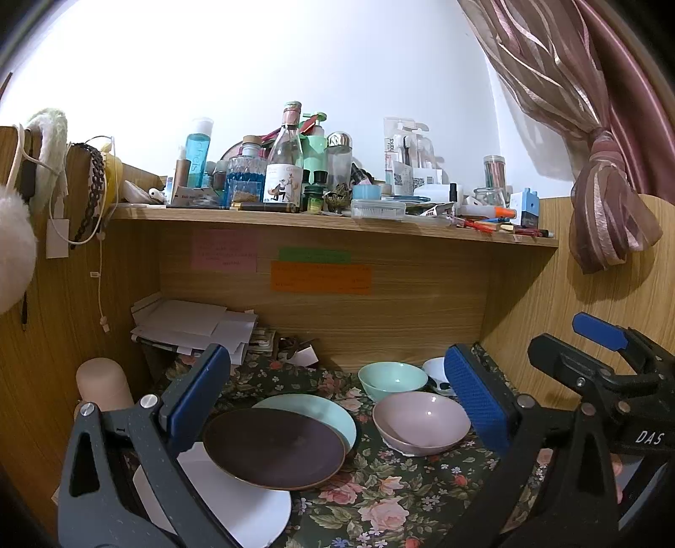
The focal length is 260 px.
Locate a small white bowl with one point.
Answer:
[437, 371]

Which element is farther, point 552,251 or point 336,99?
point 336,99

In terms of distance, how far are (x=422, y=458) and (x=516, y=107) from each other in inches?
31.75

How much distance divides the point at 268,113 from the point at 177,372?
541mm

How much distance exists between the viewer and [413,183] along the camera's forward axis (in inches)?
18.97

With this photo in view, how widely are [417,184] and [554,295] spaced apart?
0.355 metres

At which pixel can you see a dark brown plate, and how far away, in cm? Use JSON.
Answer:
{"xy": [274, 449], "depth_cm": 31.1}

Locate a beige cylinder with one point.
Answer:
[103,384]

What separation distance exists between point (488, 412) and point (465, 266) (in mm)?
569

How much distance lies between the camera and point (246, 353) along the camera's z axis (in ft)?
1.320

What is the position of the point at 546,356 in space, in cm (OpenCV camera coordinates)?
(10.6, 4.3, 9.4)

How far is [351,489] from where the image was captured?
24.8cm

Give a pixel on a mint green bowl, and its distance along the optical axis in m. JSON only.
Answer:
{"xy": [392, 380], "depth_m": 0.539}

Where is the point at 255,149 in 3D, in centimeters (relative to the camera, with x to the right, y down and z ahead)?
(-11.9, -17.5, 33.1)

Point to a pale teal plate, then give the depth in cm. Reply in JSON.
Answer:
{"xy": [333, 415], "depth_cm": 40.6}

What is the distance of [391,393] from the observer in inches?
16.37

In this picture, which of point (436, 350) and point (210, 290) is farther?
point (436, 350)

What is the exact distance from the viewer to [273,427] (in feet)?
1.173

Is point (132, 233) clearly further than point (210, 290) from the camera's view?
No

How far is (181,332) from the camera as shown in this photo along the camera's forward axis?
0.375 m

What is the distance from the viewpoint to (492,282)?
0.569 m

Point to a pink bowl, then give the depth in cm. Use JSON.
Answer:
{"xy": [422, 422], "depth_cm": 38.2}

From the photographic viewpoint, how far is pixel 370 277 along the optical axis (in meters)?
0.543
